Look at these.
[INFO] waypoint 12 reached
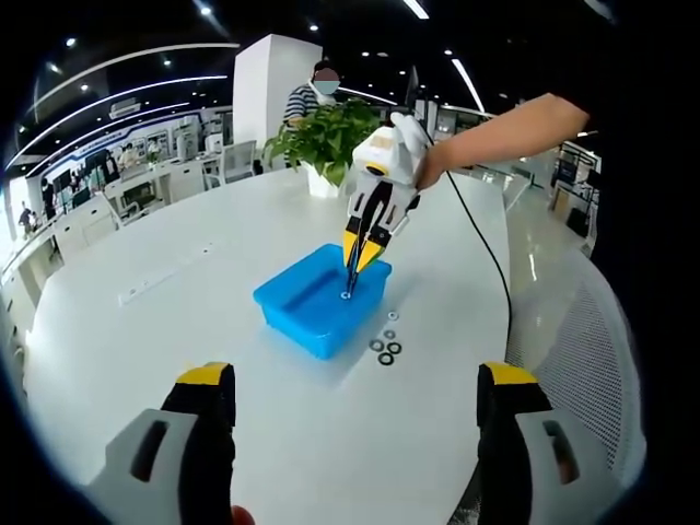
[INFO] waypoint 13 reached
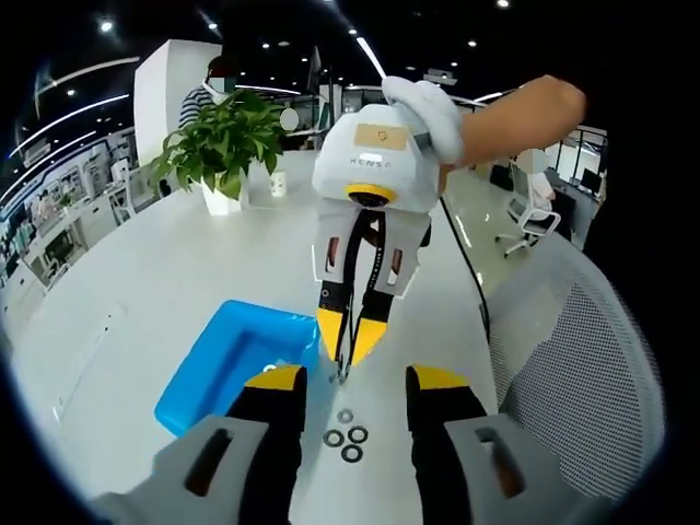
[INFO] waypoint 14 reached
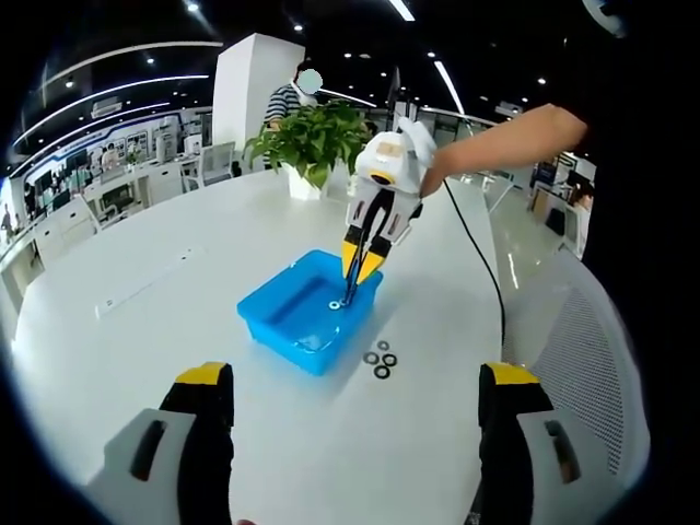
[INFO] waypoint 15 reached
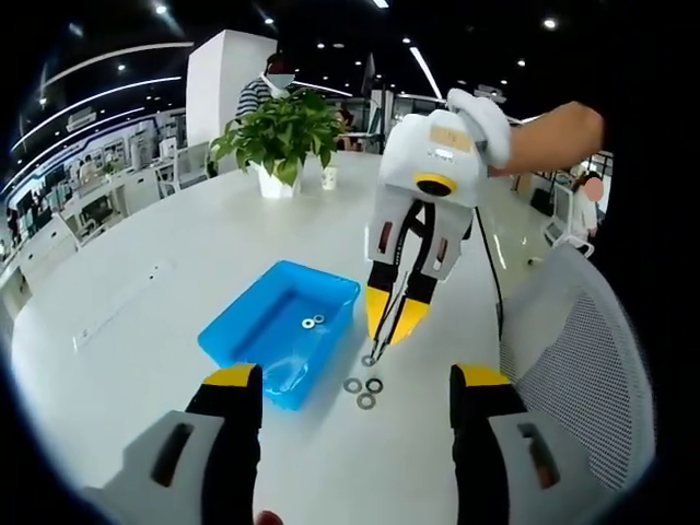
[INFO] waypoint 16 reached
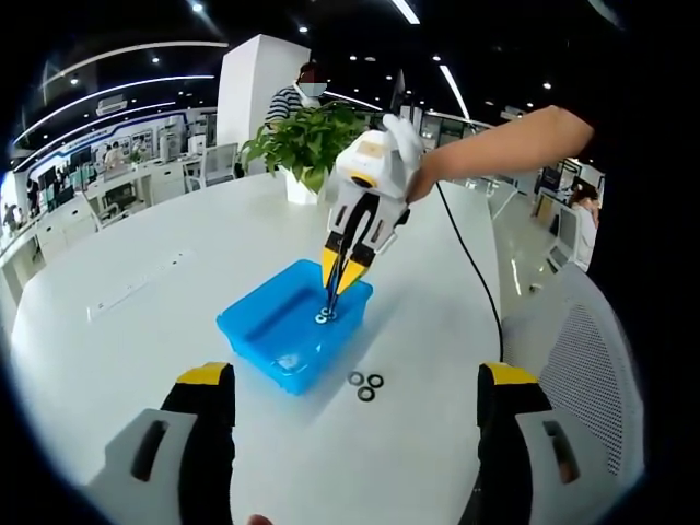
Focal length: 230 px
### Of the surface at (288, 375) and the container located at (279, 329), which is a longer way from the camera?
the container located at (279, 329)

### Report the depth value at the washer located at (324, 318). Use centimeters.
30.9 cm

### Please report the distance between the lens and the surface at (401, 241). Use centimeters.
55.3 cm

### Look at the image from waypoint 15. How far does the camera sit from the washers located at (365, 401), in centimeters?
20.6 cm

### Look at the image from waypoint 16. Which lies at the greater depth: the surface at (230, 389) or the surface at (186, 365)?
the surface at (186, 365)

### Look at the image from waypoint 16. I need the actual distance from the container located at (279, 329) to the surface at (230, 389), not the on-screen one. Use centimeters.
20.5 cm

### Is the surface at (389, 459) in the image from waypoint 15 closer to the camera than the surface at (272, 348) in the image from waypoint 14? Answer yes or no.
yes

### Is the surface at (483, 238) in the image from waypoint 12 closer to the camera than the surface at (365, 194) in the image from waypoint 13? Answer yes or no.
no

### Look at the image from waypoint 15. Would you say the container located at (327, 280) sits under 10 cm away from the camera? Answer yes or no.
no

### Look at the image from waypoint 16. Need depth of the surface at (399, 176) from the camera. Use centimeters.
20.5 cm

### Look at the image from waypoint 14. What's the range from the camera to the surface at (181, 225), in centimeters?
52.3 cm

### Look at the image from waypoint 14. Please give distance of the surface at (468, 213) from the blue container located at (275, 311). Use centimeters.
80.1 cm

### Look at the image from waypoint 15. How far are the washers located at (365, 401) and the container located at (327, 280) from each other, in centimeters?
15.5 cm

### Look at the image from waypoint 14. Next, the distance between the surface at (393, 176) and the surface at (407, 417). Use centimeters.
24.7 cm

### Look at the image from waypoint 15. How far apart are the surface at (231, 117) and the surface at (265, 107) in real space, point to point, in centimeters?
266.6 cm

